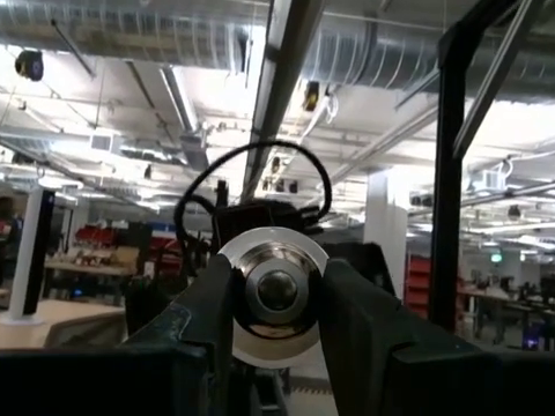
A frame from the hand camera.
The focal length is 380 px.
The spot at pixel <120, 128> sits 4.65m from the camera.
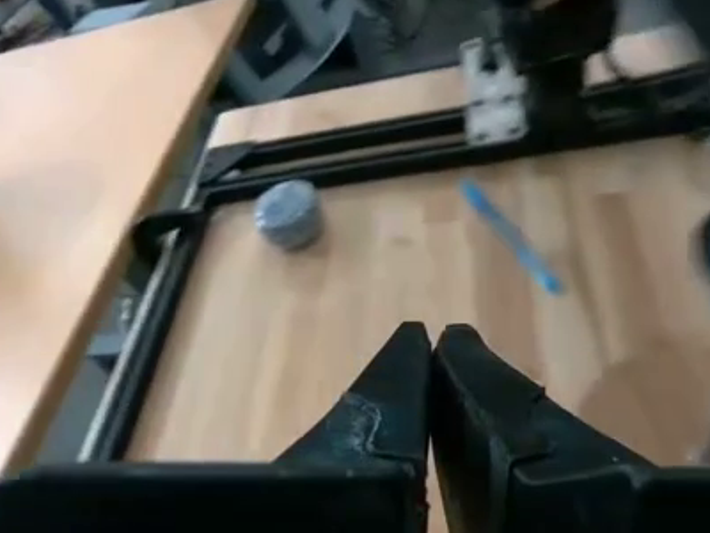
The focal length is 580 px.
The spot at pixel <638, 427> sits 0.35m from the camera.
